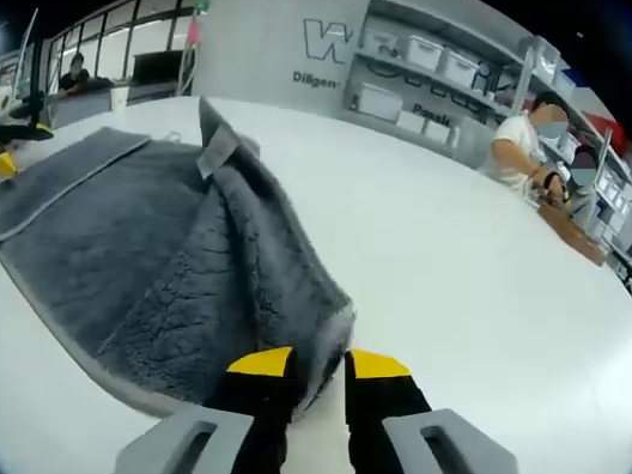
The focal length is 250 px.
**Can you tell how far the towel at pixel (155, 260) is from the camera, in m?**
0.152m.

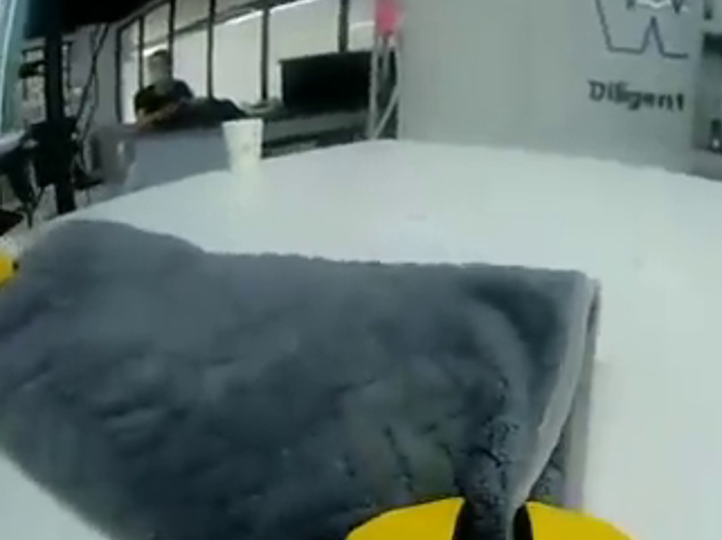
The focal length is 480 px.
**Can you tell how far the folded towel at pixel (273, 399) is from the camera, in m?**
0.150m.

